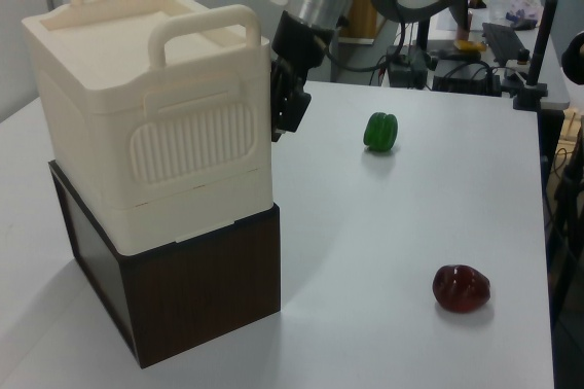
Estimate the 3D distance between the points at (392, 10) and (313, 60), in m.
0.15
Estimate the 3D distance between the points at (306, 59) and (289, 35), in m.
0.04
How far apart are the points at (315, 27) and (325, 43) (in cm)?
2.7
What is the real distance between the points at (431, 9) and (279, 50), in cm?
21.4
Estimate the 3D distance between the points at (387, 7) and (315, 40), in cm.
13.3
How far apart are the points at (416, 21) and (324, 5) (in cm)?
12.6
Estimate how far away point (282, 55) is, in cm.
84.0
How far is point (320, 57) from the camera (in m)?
0.84
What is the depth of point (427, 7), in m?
0.70
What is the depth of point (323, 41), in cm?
82.8
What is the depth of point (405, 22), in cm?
72.9
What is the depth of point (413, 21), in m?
0.72
